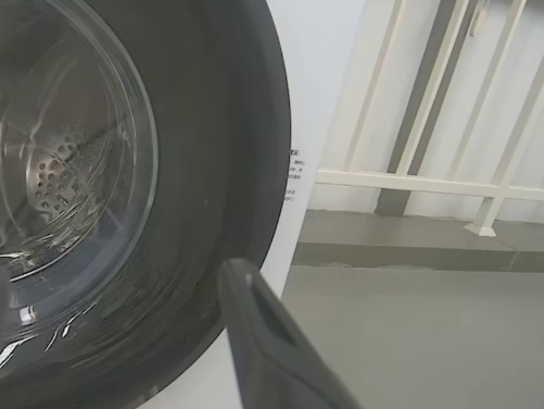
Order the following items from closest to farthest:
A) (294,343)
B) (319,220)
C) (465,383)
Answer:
(294,343) < (465,383) < (319,220)

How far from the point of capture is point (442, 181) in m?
1.98

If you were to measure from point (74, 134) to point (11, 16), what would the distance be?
0.10 metres

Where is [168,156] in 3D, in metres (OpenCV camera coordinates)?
(-0.078, -0.037, 0.408)

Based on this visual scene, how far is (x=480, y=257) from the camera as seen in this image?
6.301 feet

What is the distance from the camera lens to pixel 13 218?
1.376ft

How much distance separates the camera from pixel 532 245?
205.1 cm

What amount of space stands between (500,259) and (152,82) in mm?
1784

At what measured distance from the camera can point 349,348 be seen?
4.063ft

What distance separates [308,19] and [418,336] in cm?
108.6

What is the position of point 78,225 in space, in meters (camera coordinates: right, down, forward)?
(-0.165, 0.019, 0.441)

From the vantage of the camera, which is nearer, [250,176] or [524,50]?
[250,176]

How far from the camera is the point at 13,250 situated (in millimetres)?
429

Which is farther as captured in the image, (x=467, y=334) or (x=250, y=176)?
(x=467, y=334)

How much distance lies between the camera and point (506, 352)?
141.6 cm

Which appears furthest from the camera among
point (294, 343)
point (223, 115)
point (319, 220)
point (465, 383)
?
point (319, 220)

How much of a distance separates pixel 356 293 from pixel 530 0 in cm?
107.7

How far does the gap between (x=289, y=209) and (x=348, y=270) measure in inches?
47.24

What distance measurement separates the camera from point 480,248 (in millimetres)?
1925

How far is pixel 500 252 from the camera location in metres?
1.95

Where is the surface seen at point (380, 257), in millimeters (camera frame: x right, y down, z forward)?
(313, 164, 1742)

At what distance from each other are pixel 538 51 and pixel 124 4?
188.6 cm
